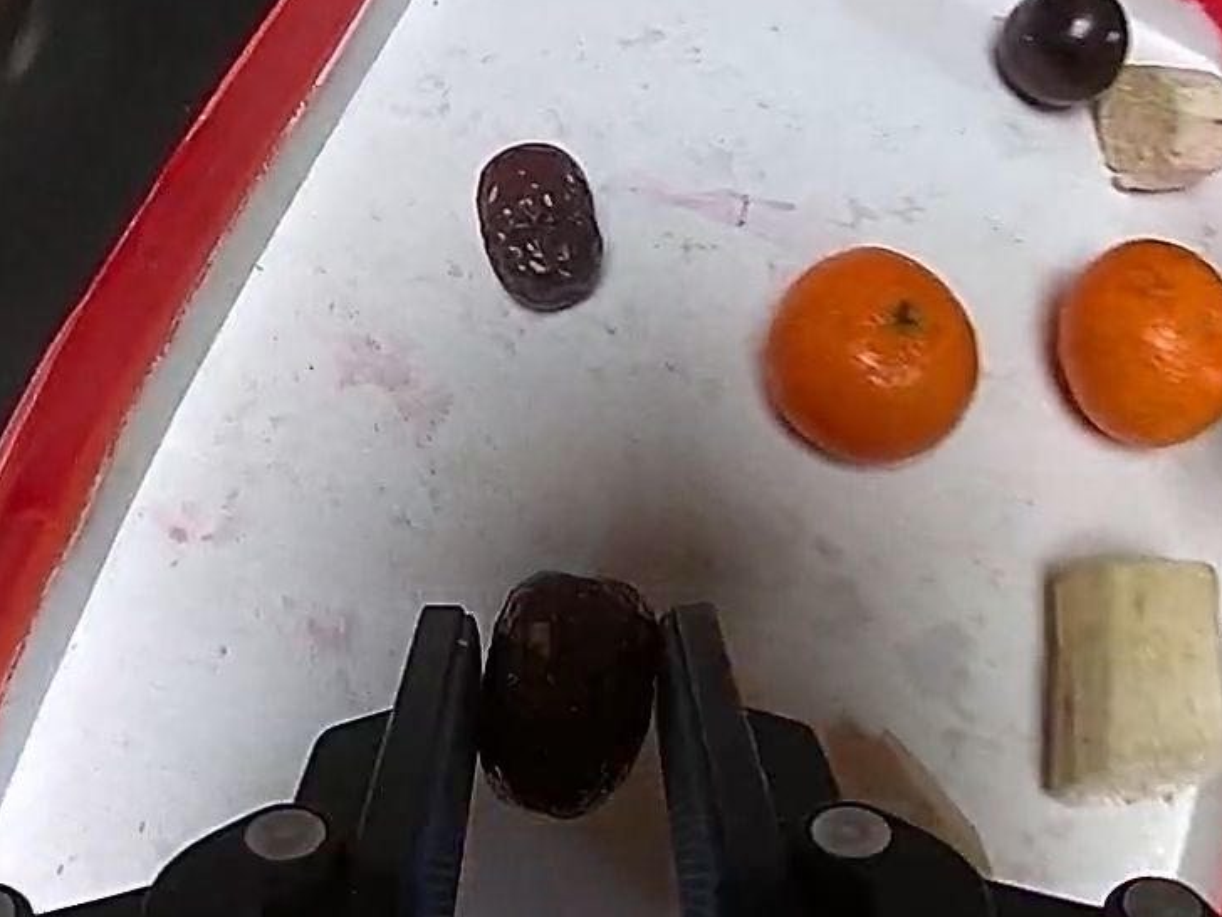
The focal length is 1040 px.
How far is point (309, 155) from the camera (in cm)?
18.1
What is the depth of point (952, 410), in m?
0.151
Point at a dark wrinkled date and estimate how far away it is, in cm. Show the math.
Location: (534, 210)
Edges: (519, 144), (559, 308)
Span in pixels = sqrt((559 - 519)^2 + (308 - 144)^2) = 169 px
Real span: about 2.8 cm
Depth = focal length * real span / span in pixels = 1040 * 2.8 / 169 = 17.2 cm
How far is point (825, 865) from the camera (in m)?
0.075
